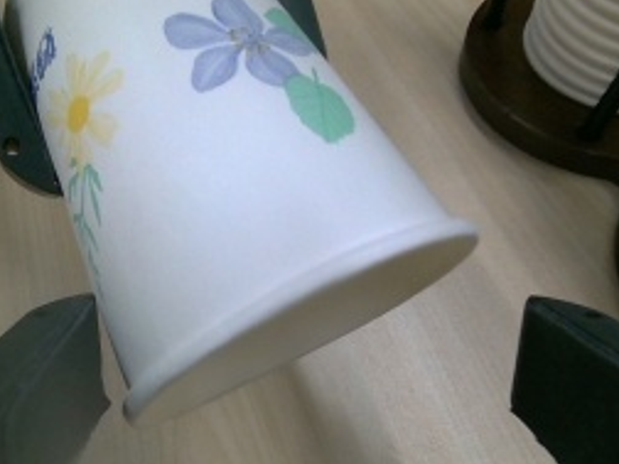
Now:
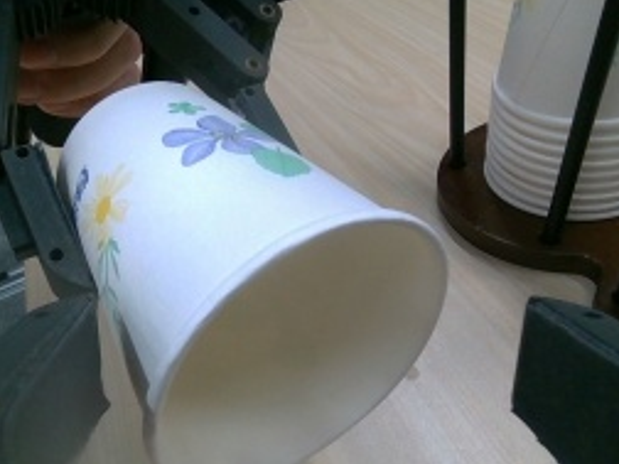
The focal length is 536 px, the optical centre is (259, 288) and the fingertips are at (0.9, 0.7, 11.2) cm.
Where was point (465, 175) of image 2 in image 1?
[499, 39]
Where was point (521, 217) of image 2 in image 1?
[561, 102]
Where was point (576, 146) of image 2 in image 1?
out of view
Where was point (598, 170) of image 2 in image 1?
out of view
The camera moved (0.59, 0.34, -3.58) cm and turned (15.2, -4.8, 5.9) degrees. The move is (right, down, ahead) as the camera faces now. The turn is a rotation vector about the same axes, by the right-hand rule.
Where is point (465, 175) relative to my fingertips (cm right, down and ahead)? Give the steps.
Same point in image 1: (499, 39)
Lens distortion: small
Without the rotation = (499, 39) rotated by (-15.2, 4.8, -5.9) degrees = (512, 166)
Disparity in x = 512 − 465 = 47 px
Pixels from centre = 512 − 259 = 253 px
Depth = (focal length × move right − pixels from centre × move ahead) / disparity = (536 × 0.59 − 253 × (-3.58)) / 47 = (316.24 − (-905.74)) / 47 = 1221.98 / 47 = 26.0 cm
Right of the camera = (x − centre x) × depth / focal length = (465 − 259) × 26.0 / 536 = 10.0 cm
Down from the camera = (y − centre y) × depth / focal length = (175 − 288) × 26.0 / 536 = -5.5 cm
From the fingertips = (right, down, depth) − fingertips = (10.0, -5.5, 26.0) − (0.9, 0.7, 11.2) = (9.1, -6.2, 14.8) cm
Between the fingers? no
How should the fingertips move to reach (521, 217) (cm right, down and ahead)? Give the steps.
Same point in image 1: (561, 102)
Lens distortion: small
Without the rotation = (561, 102) rotated by (-15.2, 4.8, -5.9) degrees = (588, 214)
Disparity in x = 588 − 521 = 67 px
Pixels from centre = 588 − 259 = 329 px
Depth = (focal length × move right − pixels from centre × move ahead) / disparity = (536 × 0.59 − 329 × (-3.58)) / 67 = (316.24 − (-1177.82)) / 67 = 1494.06 / 67 = 22.3 cm
Right of the camera ≈ 11.1 cm
Down from the camera ≈ -3.0 cm
From the fingertips = (right, down, depth) − fingertips = (11.1, -3.0, 22.3) − (0.9, 0.7, 11.2) = (10.2, -3.7, 11.1) cm
Between the fingers? no
